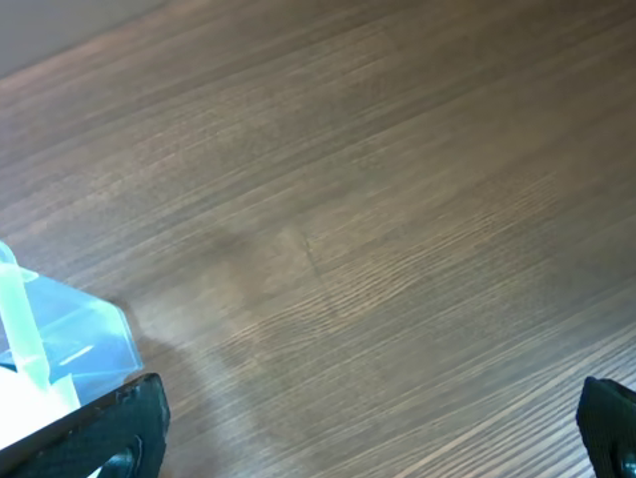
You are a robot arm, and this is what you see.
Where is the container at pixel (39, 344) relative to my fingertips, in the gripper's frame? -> left 192 mm, down 82 mm, forward 119 mm
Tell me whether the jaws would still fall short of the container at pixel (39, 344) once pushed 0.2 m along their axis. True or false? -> false
